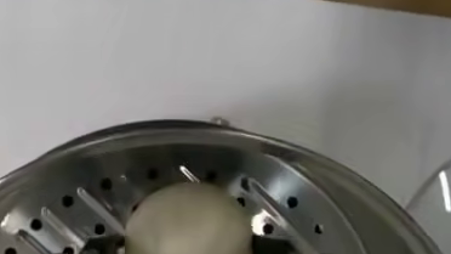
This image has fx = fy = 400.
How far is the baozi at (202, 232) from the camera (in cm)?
23.0
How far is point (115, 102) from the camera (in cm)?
38.1
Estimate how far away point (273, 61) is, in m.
0.394
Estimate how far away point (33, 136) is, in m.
0.376
